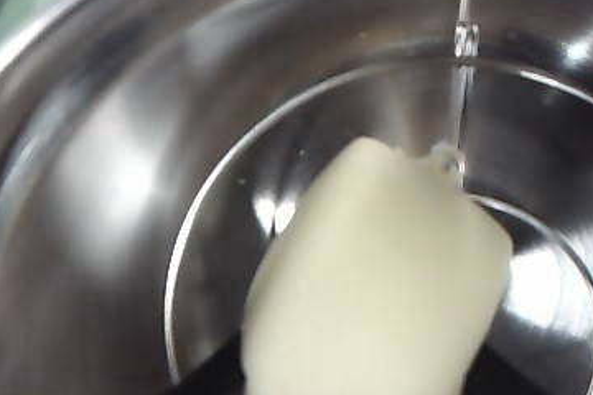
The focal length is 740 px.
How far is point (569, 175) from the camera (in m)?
0.139
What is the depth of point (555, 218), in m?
0.142
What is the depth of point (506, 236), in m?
0.108
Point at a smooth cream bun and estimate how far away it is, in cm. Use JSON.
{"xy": [369, 356], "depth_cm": 9.2}
